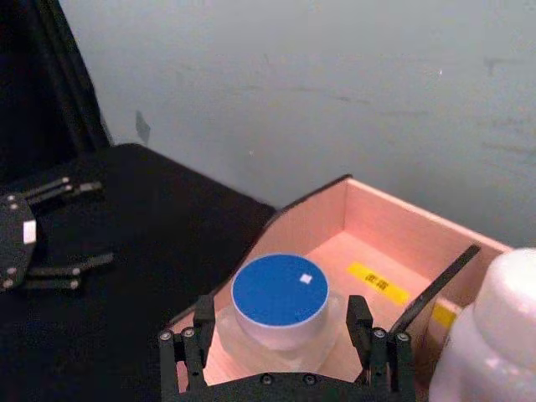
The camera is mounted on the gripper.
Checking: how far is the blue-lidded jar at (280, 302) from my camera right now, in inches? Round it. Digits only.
6

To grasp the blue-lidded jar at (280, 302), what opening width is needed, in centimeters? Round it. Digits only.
4

